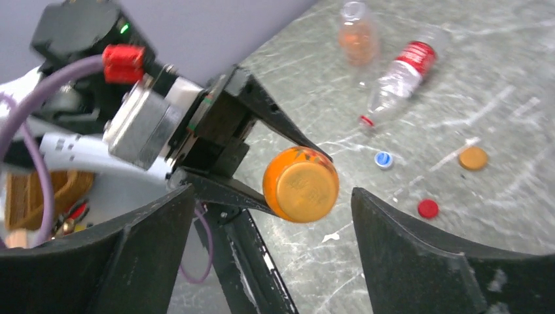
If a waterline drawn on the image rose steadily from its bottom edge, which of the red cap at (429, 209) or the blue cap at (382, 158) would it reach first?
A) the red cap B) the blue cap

A

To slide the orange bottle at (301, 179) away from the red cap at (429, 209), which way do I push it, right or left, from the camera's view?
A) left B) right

A

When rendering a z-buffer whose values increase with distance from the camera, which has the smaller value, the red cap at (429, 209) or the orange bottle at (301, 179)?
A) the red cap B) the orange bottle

B

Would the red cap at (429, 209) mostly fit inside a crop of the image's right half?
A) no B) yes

B

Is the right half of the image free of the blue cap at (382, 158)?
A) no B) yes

A

